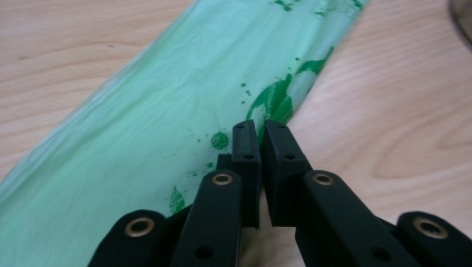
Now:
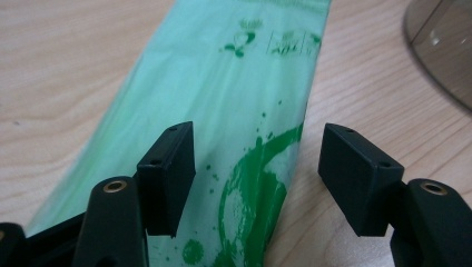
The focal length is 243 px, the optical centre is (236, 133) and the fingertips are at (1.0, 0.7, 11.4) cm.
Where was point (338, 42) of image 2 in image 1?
[389, 11]
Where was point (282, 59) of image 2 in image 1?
[322, 18]
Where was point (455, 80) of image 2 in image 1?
out of view
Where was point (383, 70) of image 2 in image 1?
[427, 37]
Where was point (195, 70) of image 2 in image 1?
[245, 13]
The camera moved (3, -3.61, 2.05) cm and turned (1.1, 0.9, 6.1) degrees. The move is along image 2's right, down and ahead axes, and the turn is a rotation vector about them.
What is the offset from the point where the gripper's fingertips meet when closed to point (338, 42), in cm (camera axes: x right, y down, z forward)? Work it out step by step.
Same point in image 1: (389, 11)
Lens distortion: small
Corrected for the turn = (389, 11) rotated by (-1.1, -0.9, -6.1) degrees = (369, 3)
Shift in y = 3 - 42 = -39 px
Pixels from centre = 3 - 133 = -130 px
Depth = (focal length * move down - pixels from centre * move ahead) / shift = (243 * (-3.61) - (-130) * 2.05) / (-39) = (-877.23 - (-266.5)) / (-39) = -610.73 / (-39) = 15.7 cm
Right of the camera = (x - centre x) * depth / focal length = (338 - 236) * 15.7 / 243 = 6.6 cm
Down from the camera = (y - centre y) * depth / focal length = (42 - 133) * 15.7 / 243 = -5.9 cm
Offset = (right, down, depth) - fingertips = (6.6, -5.9, 15.7) - (1.0, 0.7, 11.4) = (5.6, -6.6, 4.3) cm
Between the fingers? no
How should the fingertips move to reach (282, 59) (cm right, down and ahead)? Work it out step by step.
Same point in image 1: (322, 18)
Lens distortion: small
Corrected for the turn = (322, 18) rotated by (-1.1, -0.9, -6.1) degrees = (305, 16)
Shift in y = 16 - 59 = -43 px
Pixels from centre = 16 - 133 = -117 px
Depth = (focal length * move down - pixels from centre * move ahead) / shift = (243 * (-3.61) - (-117) * 2.05) / (-43) = (-877.23 - (-239.85)) / (-43) = -637.38 / (-43) = 14.8 cm
Right of the camera = (x - centre x) * depth / focal length = (282 - 236) * 14.8 / 243 = 2.8 cm
Down from the camera = (y - centre y) * depth / focal length = (59 - 133) * 14.8 / 243 = -4.5 cm
Offset = (right, down, depth) - fingertips = (2.8, -4.5, 14.8) - (1.0, 0.7, 11.4) = (1.8, -5.2, 3.4) cm
Between the fingers? no
